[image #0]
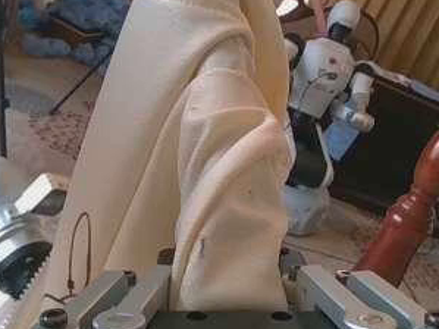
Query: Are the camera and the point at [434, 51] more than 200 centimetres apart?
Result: yep
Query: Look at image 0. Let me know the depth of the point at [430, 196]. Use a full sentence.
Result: The point at [430, 196] has a depth from the camera of 109 centimetres.
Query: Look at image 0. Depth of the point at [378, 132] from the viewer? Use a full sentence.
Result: Measured from the camera, the point at [378, 132] is 349 centimetres away.
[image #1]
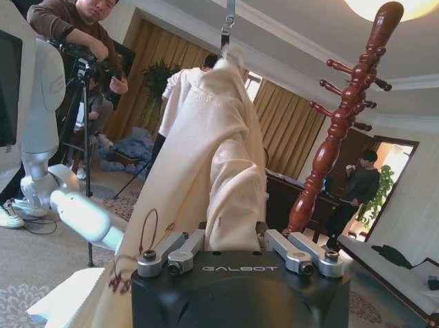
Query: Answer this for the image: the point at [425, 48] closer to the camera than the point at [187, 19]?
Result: yep
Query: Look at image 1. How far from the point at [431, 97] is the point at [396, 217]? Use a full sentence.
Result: In the real scene, the point at [396, 217] and the point at [431, 97] are separated by 178 centimetres, point to point.
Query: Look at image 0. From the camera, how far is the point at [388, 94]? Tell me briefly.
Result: The point at [388, 94] is at a depth of 338 centimetres.
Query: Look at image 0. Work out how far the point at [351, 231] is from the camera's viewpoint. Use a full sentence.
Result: The distance between the lens and the point at [351, 231] is 330 centimetres.
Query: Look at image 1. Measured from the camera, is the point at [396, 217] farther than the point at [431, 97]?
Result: yep
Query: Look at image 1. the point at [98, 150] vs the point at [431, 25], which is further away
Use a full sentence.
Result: Between the point at [98, 150] and the point at [431, 25], the one lying at greater depth is the point at [98, 150].
